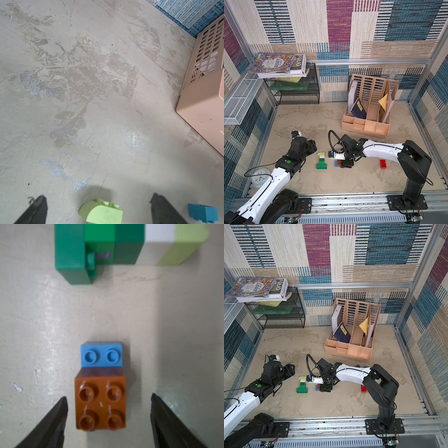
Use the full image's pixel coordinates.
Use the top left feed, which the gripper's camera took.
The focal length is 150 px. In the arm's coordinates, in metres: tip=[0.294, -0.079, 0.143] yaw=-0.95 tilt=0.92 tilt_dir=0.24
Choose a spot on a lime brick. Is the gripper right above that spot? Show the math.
Lime brick: pixel (104, 215)
Going straight down, the gripper lands at: (60, 190)
Error right in the image: about 0.049 m
Error up in the image: about -0.025 m
Image right, in the arm's axes = (cos(yaw), sin(yaw)) = (cos(-0.95), sin(-0.95)) = (0.582, -0.813)
Image up, in the arm's axes = (-sin(yaw), cos(yaw)) = (0.813, 0.582)
Move = error right * image right + error up * image up = 0.049 * (0.582, -0.813) + (-0.025) * (0.813, 0.582) = (0.008, -0.054) m
New position = tip + move = (0.294, -0.079) + (0.008, -0.054) = (0.302, -0.133) m
Distance to move = sqrt(0.008^2 + (-0.054)^2) = 0.055 m
Lined up (within 0.02 m)? 0.055 >= 0.02, so no
